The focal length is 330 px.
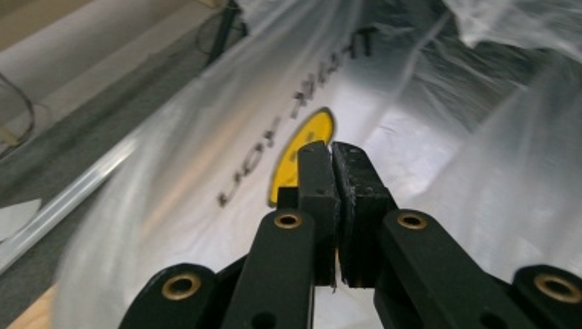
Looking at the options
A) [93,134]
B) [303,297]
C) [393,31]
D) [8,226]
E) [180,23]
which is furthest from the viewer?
[180,23]

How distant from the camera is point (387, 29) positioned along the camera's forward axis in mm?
321

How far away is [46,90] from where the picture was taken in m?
1.517

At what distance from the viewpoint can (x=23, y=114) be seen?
4.716 ft

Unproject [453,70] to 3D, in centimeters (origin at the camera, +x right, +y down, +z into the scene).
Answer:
(17.3, -10.0, 34.8)

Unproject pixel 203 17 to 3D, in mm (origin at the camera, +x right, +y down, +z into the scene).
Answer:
(-473, -795, 1788)

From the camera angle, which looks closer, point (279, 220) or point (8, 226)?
point (279, 220)

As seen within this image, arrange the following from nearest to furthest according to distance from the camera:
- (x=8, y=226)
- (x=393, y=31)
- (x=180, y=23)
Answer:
(x=393, y=31) < (x=8, y=226) < (x=180, y=23)

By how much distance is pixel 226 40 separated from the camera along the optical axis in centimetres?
154.9

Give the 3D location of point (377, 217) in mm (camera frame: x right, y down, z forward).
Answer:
(21, 13, 79)

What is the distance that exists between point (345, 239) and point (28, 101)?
6.114ft

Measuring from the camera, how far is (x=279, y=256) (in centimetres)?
6.4

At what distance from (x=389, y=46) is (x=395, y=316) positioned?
318 millimetres

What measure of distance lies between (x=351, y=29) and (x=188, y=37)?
160.1 cm

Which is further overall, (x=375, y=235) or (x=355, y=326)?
(x=355, y=326)

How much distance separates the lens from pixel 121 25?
176.5 centimetres

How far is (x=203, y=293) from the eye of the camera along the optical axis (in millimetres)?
57

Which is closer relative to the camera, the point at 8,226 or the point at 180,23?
the point at 8,226

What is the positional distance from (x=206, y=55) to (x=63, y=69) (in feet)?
2.247

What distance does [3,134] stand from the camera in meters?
1.327

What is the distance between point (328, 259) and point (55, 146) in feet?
5.263

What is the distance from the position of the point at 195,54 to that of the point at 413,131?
57.32 inches

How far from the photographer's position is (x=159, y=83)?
1537 millimetres
